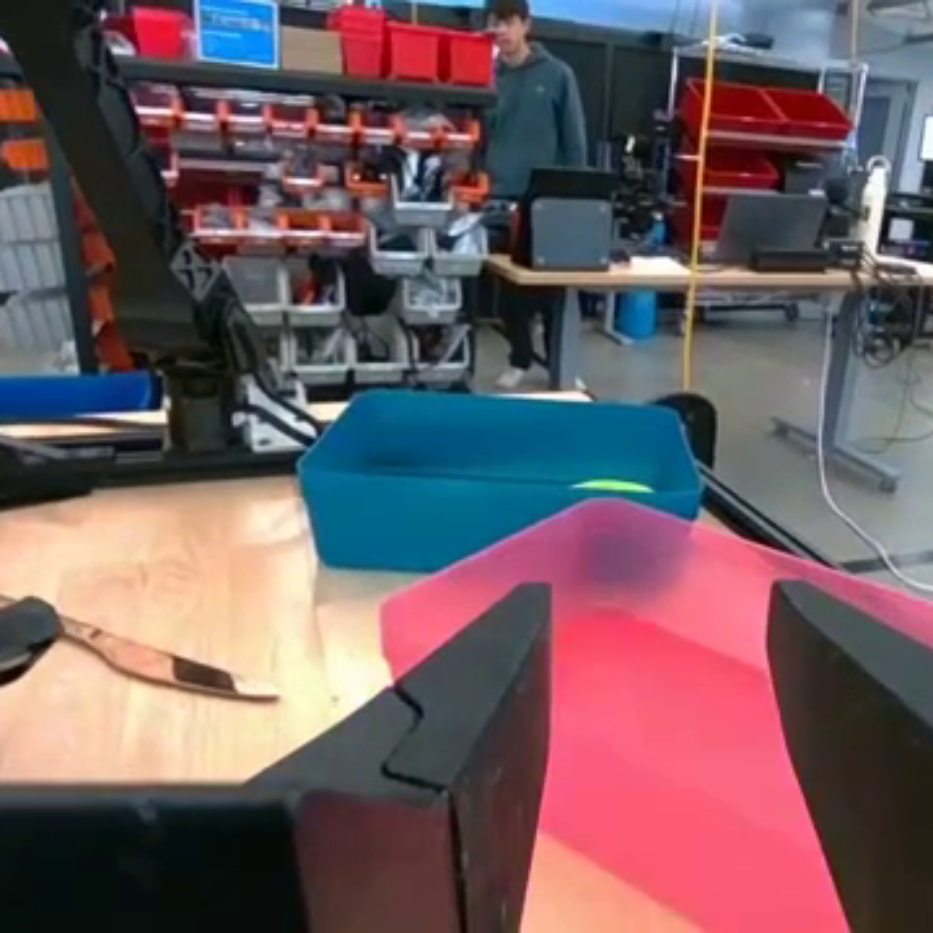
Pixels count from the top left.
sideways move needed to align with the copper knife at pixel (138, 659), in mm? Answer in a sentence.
Taken left-right from the claw, the copper knife at pixel (138, 659) is located 239 mm to the left.

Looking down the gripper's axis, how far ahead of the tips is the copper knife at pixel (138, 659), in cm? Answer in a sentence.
Looking down the gripper's axis, the fingertips are behind the copper knife at pixel (138, 659) by 27.5 cm.

